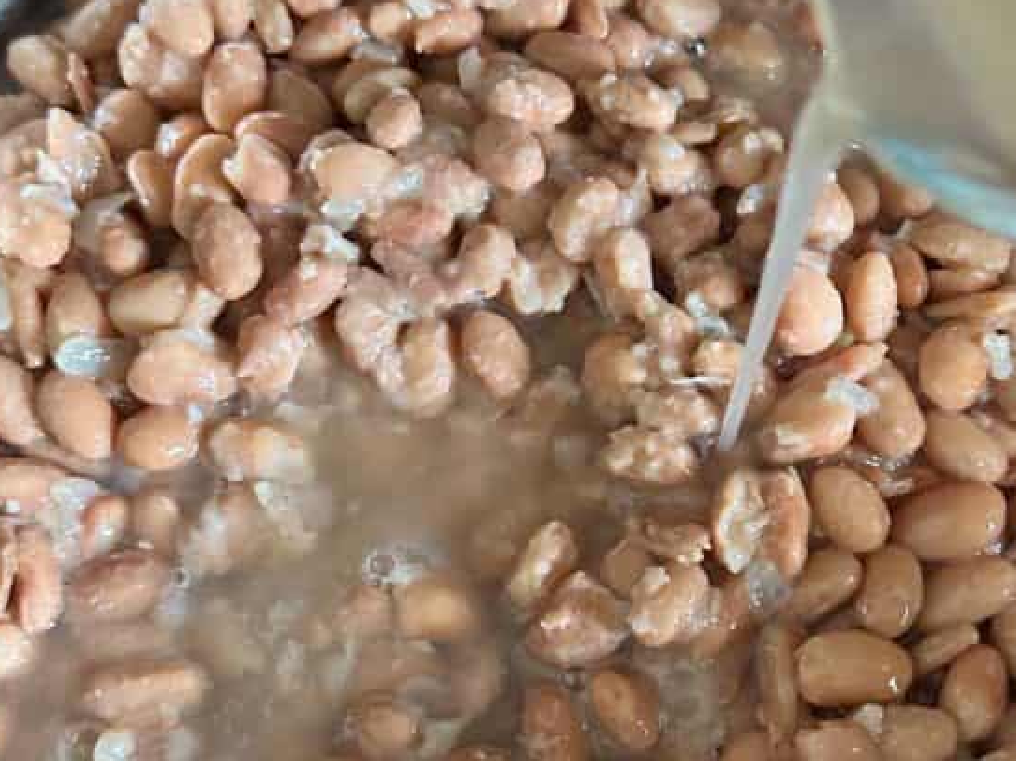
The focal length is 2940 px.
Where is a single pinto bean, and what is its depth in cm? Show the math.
Position in the image: (851, 670)
Endpoints: (797, 670), (911, 669)
Span in the image = √((911 - 797)² + (670 - 669)²) = 114 px
Real span ≈ 1.5 cm
Distance = focal length × real span / span in the image = 2940 × 1.5 / 114 = 38.7 cm
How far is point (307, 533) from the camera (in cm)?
40.9
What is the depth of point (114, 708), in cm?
39.3
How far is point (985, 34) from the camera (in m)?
0.347
